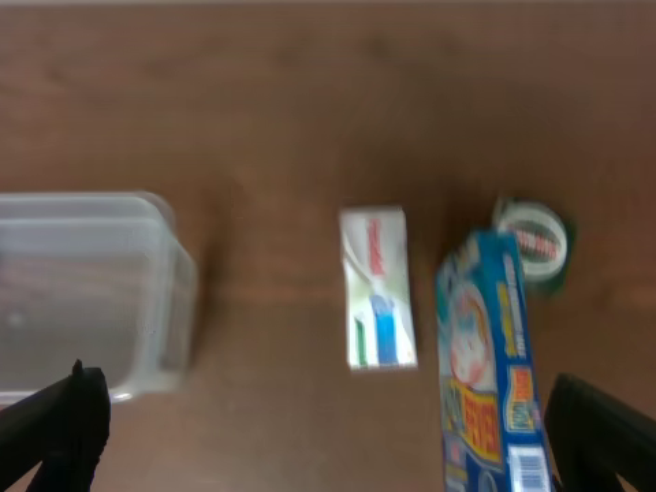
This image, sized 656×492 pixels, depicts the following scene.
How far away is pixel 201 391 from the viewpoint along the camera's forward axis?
0.34m

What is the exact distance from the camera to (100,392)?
0.302ft

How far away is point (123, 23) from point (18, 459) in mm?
506

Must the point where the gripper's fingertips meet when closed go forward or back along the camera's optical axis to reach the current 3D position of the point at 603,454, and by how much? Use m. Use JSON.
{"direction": "back", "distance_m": 0.017}

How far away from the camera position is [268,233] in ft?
1.25

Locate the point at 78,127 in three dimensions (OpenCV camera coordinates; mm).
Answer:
(-241, -114, 425)

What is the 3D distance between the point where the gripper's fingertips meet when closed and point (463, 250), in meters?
0.21

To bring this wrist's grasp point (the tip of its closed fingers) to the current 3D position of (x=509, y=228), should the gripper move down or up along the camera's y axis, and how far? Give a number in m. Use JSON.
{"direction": "up", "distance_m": 0.048}

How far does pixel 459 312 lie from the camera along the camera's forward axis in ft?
0.97

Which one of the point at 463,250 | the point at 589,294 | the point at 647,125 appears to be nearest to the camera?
the point at 463,250

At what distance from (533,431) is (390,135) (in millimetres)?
268

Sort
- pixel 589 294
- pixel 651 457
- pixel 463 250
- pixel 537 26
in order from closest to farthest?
pixel 651 457, pixel 463 250, pixel 589 294, pixel 537 26

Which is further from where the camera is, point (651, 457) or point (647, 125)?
point (647, 125)

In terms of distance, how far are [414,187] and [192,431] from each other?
26.6 centimetres

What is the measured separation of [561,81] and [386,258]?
0.25 metres

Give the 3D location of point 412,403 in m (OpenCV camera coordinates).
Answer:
(0.063, 0.118, 0.332)

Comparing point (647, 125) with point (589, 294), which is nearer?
point (589, 294)

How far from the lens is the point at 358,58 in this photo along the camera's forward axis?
43.2 cm

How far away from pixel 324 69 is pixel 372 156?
0.11 metres

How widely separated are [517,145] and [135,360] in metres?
0.37

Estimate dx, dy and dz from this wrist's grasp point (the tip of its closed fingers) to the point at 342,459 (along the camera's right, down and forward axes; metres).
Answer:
(0.011, 0.121, 0.227)

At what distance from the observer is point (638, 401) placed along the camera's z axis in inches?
12.71

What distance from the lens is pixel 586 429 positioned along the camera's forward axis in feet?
0.27

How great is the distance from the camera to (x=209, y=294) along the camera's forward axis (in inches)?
14.44

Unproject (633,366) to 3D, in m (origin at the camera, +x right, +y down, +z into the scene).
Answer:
(0.229, 0.091, 0.330)

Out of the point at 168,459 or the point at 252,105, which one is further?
the point at 252,105

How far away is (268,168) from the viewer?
40.0cm
